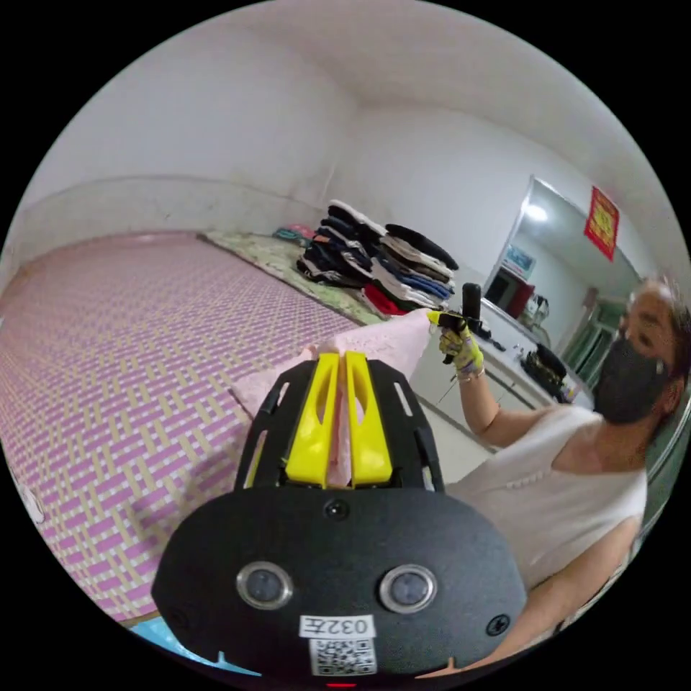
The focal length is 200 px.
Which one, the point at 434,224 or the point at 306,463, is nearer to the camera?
the point at 306,463

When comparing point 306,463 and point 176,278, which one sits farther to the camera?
point 176,278

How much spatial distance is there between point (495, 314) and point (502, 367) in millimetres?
473

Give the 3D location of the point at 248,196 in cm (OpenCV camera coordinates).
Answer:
(-84.4, -131.9, 127.4)

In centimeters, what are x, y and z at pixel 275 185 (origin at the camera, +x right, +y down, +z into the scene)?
(-65.8, -149.6, 136.8)

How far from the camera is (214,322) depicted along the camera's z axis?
0.520 metres

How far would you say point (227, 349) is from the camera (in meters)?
0.459

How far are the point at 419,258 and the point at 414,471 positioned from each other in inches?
30.07

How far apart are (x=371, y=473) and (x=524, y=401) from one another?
171.2 centimetres

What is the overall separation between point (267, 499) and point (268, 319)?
2.117ft

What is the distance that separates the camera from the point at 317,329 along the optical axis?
68.1 cm

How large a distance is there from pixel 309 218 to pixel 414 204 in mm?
1116

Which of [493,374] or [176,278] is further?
[493,374]

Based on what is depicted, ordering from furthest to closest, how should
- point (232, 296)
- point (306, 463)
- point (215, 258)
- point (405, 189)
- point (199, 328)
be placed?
1. point (405, 189)
2. point (215, 258)
3. point (232, 296)
4. point (199, 328)
5. point (306, 463)

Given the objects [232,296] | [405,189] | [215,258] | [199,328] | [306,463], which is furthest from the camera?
[405,189]

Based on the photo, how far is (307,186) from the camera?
158.8 centimetres

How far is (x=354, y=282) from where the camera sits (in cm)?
104.7

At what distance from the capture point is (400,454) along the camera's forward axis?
67 millimetres

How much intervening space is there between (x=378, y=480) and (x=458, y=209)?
6.158ft

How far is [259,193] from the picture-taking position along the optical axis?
132.3 centimetres

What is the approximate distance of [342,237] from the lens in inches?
34.76

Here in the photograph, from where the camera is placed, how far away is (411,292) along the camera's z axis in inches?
30.02

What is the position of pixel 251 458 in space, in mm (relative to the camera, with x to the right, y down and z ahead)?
(-36, 39, 63)
